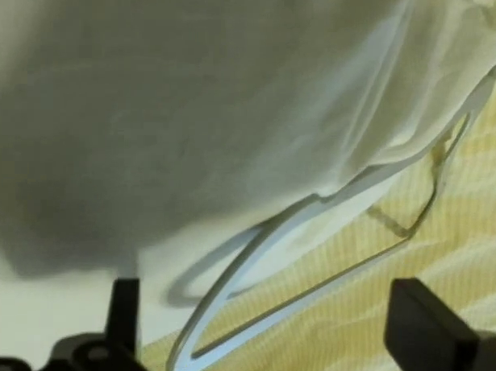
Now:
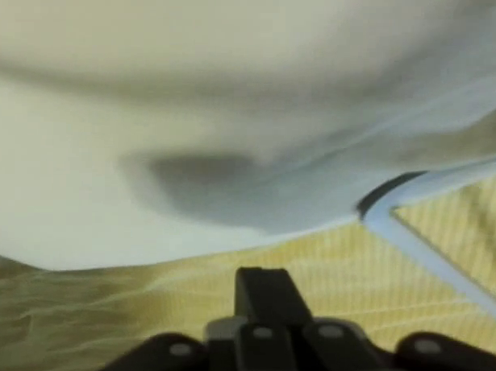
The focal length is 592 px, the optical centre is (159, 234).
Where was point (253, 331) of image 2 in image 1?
on the gripper
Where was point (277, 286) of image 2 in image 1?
on the gripper
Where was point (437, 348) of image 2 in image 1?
on the gripper
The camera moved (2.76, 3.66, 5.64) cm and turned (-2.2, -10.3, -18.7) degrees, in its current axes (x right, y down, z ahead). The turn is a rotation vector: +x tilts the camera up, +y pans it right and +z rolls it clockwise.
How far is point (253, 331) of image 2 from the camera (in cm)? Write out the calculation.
In image 1: it moves with the camera, so can't triangulate
Depth by eye ≈ 12.8 cm
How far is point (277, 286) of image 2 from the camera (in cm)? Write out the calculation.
In image 1: it moves with the camera, so can't triangulate
Depth by eye ≈ 15.2 cm
